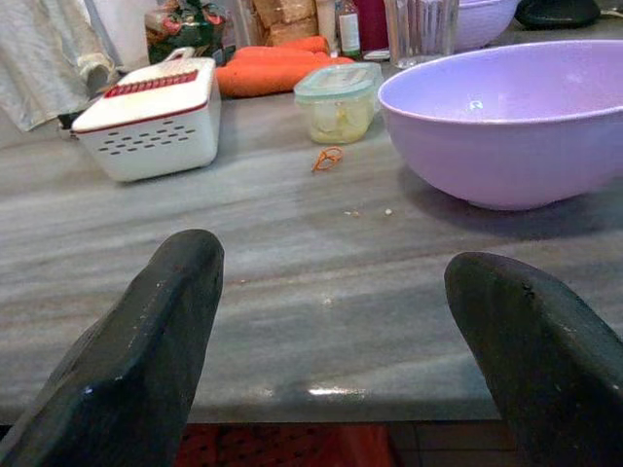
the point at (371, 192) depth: 254 millimetres.
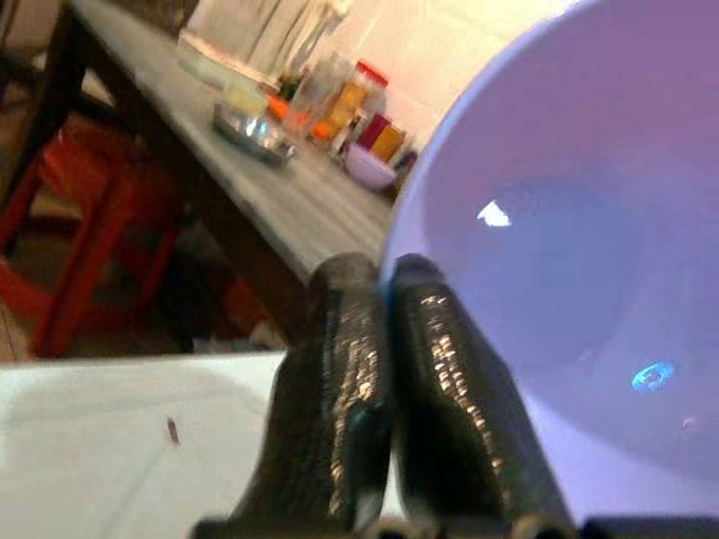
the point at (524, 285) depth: 132 millimetres.
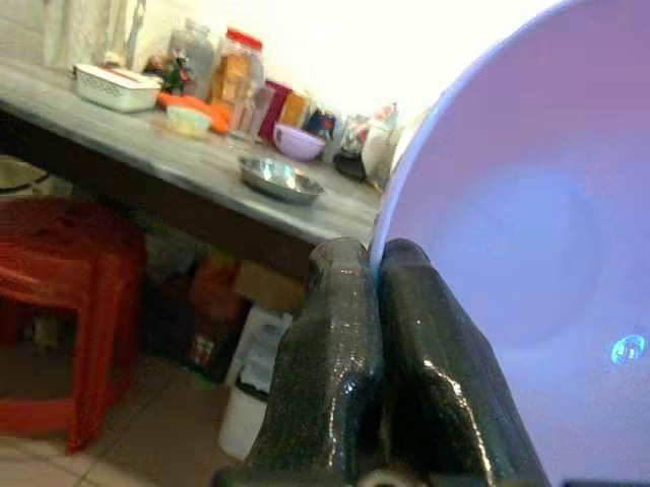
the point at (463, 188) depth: 117 millimetres.
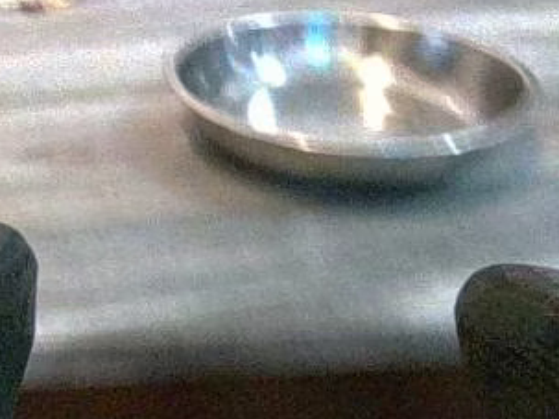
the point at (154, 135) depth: 328 millimetres.
